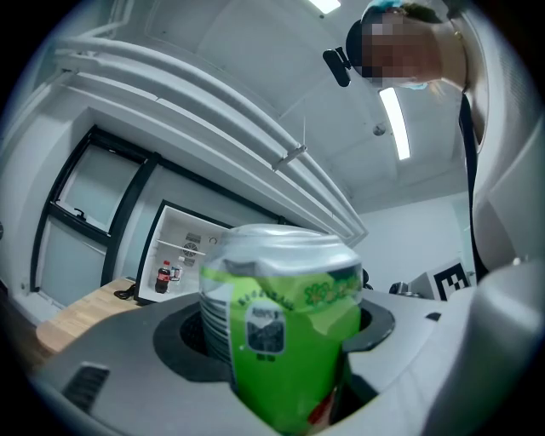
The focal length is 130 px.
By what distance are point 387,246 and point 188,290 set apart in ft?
9.967

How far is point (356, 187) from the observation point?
9.611 ft

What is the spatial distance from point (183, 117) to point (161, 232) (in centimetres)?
100.0

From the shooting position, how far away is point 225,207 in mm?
1389

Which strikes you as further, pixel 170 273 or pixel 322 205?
pixel 322 205

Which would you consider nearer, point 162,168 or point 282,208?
point 162,168

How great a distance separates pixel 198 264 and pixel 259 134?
3.564 ft

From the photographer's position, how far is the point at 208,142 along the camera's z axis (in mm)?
1016

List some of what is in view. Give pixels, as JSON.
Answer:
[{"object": "green drink can", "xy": [281, 341]}]

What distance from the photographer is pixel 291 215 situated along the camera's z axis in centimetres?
172.9

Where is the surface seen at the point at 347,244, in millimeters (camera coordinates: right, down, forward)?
(1664, 592, 2676)

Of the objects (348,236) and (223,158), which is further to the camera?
(348,236)

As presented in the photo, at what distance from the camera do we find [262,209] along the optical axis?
66.70 inches

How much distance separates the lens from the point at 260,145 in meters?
1.007

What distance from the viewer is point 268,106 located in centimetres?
153.6

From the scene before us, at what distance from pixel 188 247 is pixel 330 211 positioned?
1820 millimetres

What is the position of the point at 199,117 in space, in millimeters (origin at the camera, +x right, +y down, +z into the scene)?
(-627, -853, 823)

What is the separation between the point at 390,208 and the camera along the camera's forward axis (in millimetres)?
2190
